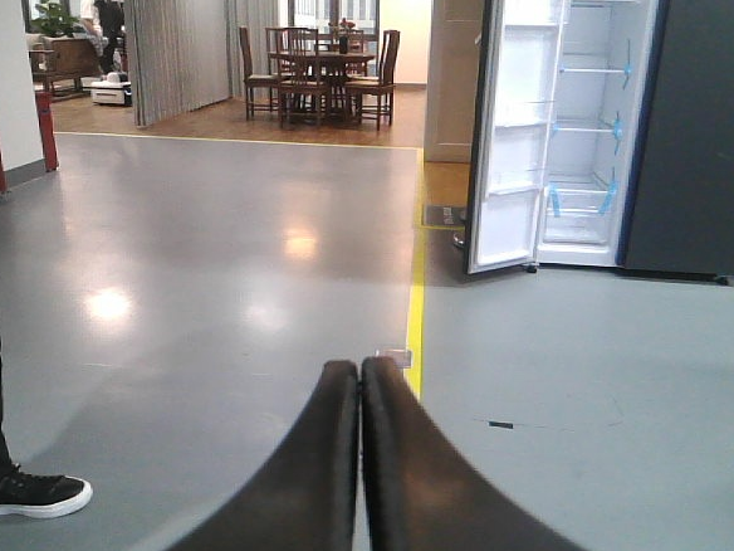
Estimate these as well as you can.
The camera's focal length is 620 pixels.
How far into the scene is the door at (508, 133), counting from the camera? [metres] 2.45 m
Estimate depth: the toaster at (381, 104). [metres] I don't see any toaster in this image.
